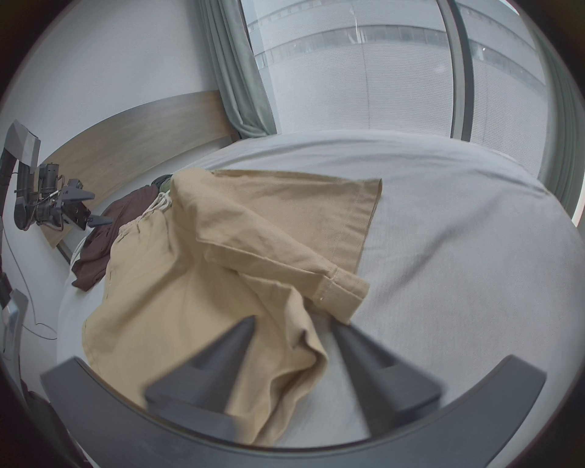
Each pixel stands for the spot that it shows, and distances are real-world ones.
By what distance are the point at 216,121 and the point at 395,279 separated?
4.606 ft

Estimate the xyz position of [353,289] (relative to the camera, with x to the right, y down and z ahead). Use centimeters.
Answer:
(3.9, 3.4, 9.2)

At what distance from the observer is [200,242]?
0.119 meters

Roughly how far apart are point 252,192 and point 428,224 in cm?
23.2

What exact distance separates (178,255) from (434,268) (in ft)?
0.853

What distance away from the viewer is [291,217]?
18.2cm

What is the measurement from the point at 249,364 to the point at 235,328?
0.028 metres

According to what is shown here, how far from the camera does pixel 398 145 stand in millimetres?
409

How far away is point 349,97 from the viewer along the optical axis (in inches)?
31.12

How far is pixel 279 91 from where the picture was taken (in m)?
0.940

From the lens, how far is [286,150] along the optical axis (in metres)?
0.487

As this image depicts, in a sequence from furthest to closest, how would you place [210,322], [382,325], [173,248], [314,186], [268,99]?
[268,99], [314,186], [173,248], [210,322], [382,325]

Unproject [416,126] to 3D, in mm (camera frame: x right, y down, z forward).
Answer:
(780, -675, 710)

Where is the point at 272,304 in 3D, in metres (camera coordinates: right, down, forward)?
(-0.015, 0.053, 0.113)

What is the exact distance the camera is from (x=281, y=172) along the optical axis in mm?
298

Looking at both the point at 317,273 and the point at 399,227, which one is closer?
the point at 317,273

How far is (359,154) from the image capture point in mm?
351

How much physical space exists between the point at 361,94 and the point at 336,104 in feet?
0.581

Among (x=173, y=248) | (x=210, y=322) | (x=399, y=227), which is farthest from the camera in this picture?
(x=173, y=248)

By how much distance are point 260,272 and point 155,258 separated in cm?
16.7

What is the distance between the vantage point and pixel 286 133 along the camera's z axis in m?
1.033

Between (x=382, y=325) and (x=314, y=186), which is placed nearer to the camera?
(x=382, y=325)

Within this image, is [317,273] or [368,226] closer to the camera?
[317,273]
